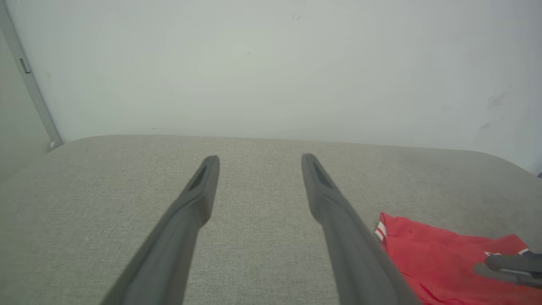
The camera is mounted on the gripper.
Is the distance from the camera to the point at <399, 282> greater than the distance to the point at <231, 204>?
no
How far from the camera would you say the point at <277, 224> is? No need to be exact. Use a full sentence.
The image puts the point at <277, 224> at a depth of 259 mm.
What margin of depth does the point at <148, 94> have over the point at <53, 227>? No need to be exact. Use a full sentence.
The front-to-back separation from the point at <53, 227> back to the point at <148, 94> is 337 mm.
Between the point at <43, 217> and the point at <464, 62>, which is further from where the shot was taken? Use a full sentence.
Out of the point at <464, 62> and the point at <43, 217>, the one further from the camera is the point at <464, 62>.
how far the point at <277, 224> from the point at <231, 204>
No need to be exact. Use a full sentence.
Taking depth into account, the point at <277, 224> and the point at <231, 204> are 68 mm apart.
